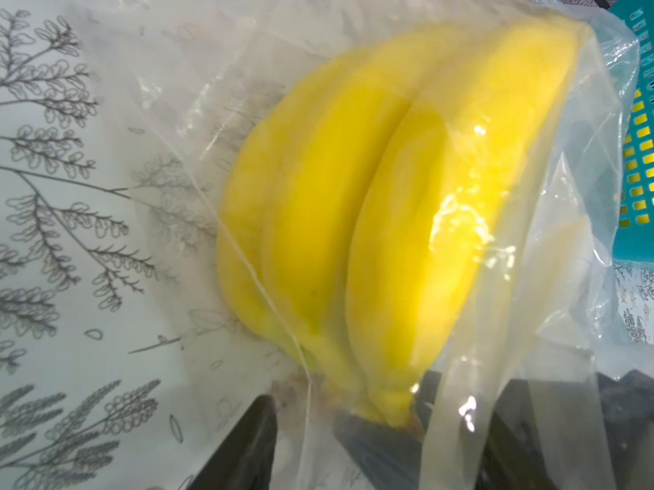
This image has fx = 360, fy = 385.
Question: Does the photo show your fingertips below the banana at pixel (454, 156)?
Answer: Yes.

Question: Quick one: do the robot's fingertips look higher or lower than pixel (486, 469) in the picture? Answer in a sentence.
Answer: The robot's fingertips are higher in the picture.

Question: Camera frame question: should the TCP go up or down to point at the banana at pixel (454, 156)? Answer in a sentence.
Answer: For pointing at the banana at pixel (454, 156), the required shift in the wrist image is up.

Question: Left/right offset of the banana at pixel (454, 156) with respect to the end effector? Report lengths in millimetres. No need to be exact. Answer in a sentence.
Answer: Lining my fingers up with the banana at pixel (454, 156) takes a sideways move of 17 mm to the right.

